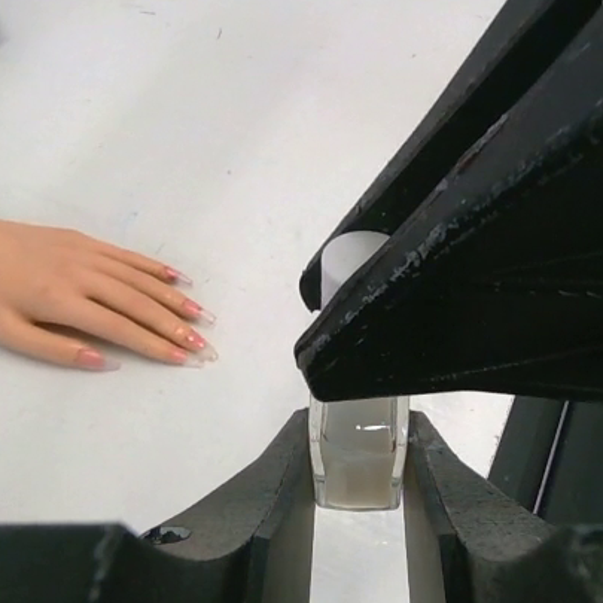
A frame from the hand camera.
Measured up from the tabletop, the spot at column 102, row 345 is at zero inches.
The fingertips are eight inches off the tabletop.
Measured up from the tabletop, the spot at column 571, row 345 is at eleven inches.
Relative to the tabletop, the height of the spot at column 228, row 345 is zero inches.
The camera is fourteen inches above the tabletop.
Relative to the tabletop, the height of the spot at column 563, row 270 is eleven inches.
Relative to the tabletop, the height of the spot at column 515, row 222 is twelve inches.
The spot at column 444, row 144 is eleven inches above the tabletop.
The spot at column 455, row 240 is eleven inches above the tabletop.
